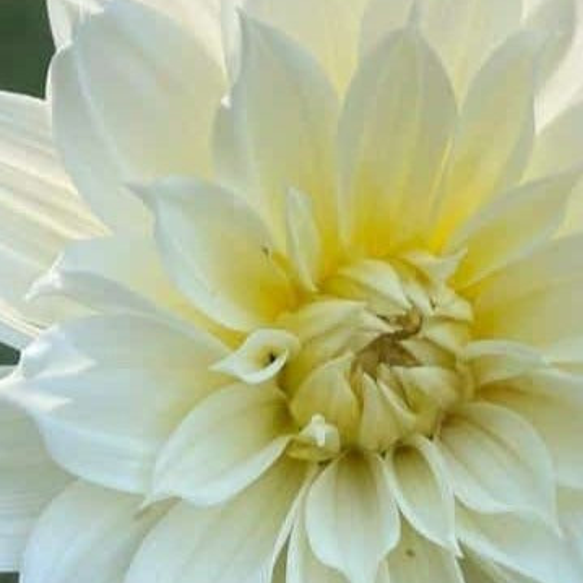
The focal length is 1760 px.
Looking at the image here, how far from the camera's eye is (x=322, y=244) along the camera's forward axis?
537 mm

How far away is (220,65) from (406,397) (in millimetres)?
115

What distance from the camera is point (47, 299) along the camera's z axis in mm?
490

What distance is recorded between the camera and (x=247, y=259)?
0.52m

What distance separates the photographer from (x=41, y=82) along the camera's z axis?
3371mm

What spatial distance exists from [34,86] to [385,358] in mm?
2871

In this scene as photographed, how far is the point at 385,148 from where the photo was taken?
0.51 metres

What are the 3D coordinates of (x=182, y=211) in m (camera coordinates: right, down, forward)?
(-0.03, -0.02, 0.49)

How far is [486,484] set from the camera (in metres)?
0.50

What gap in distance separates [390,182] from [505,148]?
37 mm

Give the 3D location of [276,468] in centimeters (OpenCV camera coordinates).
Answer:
(0, 5, 53)

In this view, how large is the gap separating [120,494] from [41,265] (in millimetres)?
69

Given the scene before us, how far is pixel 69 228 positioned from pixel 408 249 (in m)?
0.11

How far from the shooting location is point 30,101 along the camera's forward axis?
1.66 ft

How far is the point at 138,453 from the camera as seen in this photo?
48cm

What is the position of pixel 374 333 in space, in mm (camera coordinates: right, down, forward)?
(25, 13, 522)

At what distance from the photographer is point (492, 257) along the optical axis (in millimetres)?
524

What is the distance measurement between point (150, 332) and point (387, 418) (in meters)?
0.08
